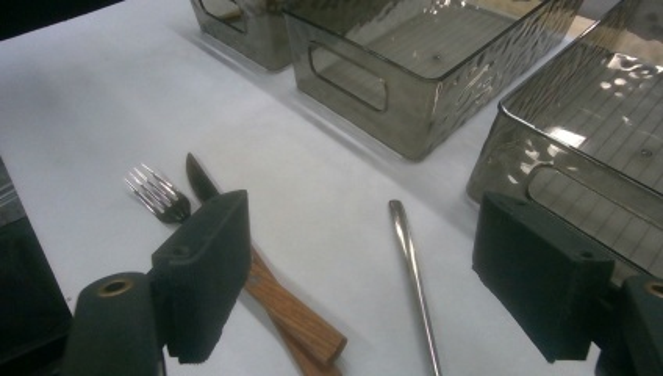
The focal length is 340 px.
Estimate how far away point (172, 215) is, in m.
0.243
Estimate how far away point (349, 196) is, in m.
0.251
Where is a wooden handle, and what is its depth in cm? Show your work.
Pixel: (318, 337)
Opposite edges: (277, 322), (297, 300)
Apparent span = √((297 − 277)² + (322 − 300)²) = 30 px
Physical span ≈ 1.5 cm
Depth = focal length × physical span ÷ apparent span = 340 × 1.5 ÷ 30 = 17.0 cm
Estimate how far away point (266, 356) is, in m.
0.187
